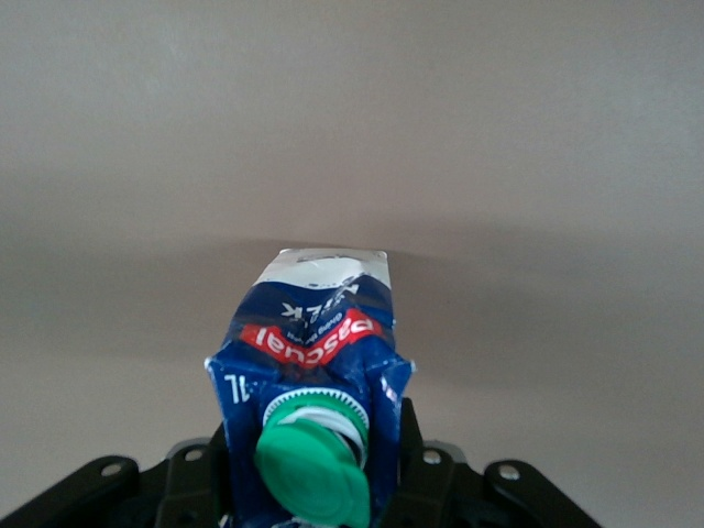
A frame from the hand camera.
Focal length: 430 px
Operator: If you stretched a string from the point at [572, 101] straight to the point at [17, 460], how long would it be?
a) 178 mm b) 558 mm c) 315 mm d) 986 mm
Robot: b) 558 mm
Operator: Where along the depth axis is the point at [168, 202], counting from the camera?
a) 320 mm b) 224 mm
Robot: a) 320 mm
Operator: Kindly provide the distance between the point at [168, 202] and the point at [605, 226].
a) 335 mm b) 71 mm c) 33 mm d) 155 mm
Robot: a) 335 mm
Operator: Is the gap between the camera and the point at [576, 300] smaller than 760 mm?
a) No b) Yes
Robot: b) Yes
Operator: For this image, determine the depth of the point at [605, 226].
a) 79 mm b) 39 mm c) 328 mm d) 161 mm
Robot: c) 328 mm
